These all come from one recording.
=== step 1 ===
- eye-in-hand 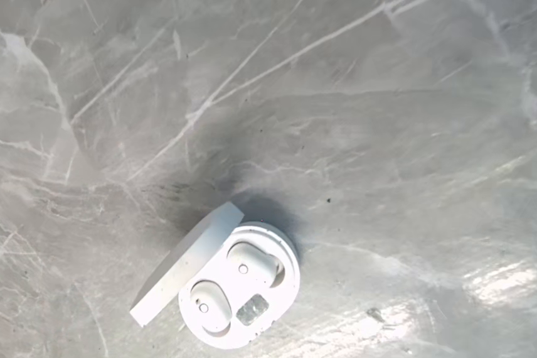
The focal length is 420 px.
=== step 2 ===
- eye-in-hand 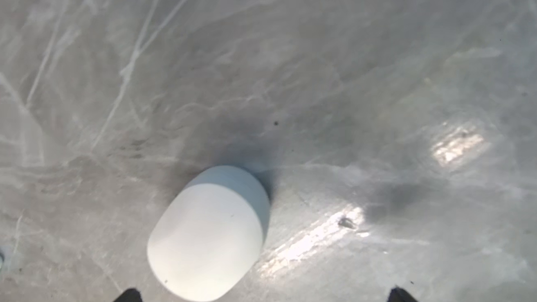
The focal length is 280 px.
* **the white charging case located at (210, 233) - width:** 4.0 cm
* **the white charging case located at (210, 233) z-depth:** 10.7 cm
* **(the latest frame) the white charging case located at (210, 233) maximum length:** 6.1 cm
